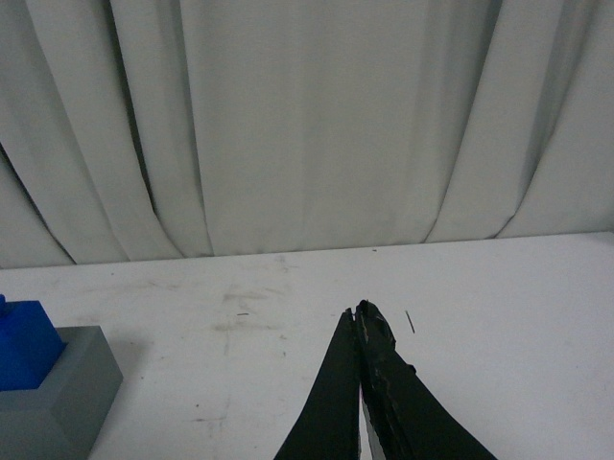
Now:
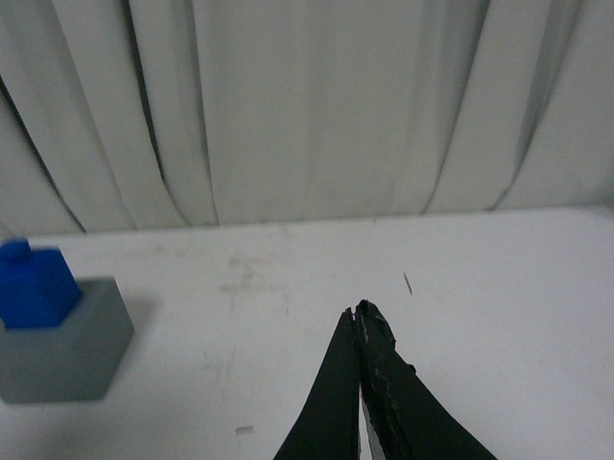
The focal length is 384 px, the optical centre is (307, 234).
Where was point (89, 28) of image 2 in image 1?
[76, 62]
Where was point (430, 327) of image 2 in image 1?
[434, 372]
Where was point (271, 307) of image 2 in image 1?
[268, 349]
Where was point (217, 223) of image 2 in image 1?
[211, 254]
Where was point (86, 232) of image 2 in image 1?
[77, 264]
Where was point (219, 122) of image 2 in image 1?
[212, 154]
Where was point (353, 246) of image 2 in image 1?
[353, 279]
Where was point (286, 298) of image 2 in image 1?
[283, 339]
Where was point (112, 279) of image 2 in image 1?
[98, 327]
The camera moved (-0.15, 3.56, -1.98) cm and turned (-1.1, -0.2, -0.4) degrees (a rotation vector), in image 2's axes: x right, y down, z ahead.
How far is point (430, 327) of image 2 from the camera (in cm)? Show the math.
Same point in image 1: (434, 372)
Lens distortion: small
Corrected for the turn = (434, 372) rotated by (1.1, 0.2, 0.4) degrees = (434, 365)
Shift in y = 365 - 327 = 38 px
Pixels from centre = 365 - 234 = 131 px
Depth = (focal length * move down - pixels from centre * move ahead) / shift = (384 * 3.56 - 131 * (-1.98)) / 38 = (1367.04 - (-259.38)) / 38 = 1626.42 / 38 = 42.8 cm
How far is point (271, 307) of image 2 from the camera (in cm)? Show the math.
Same point in image 1: (268, 349)
Lens distortion: small
Corrected for the turn = (268, 349) rotated by (1.1, 0.2, 0.4) degrees = (269, 341)
Shift in y = 341 - 307 = 34 px
Pixels from centre = 341 - 234 = 107 px
Depth = (focal length * move down - pixels from centre * move ahead) / shift = (384 * 3.56 - 107 * (-1.98)) / 34 = (1367.04 - (-211.86)) / 34 = 1578.9 / 34 = 46.4 cm
